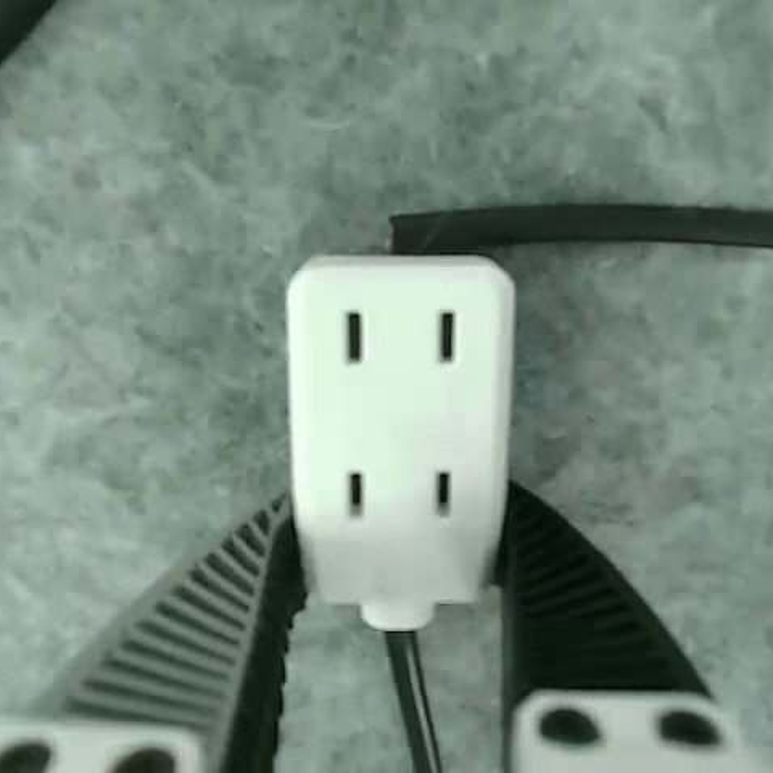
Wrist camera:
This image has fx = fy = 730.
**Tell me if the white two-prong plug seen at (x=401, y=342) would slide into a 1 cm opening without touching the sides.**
no

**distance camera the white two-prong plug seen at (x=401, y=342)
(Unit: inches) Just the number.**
3.8

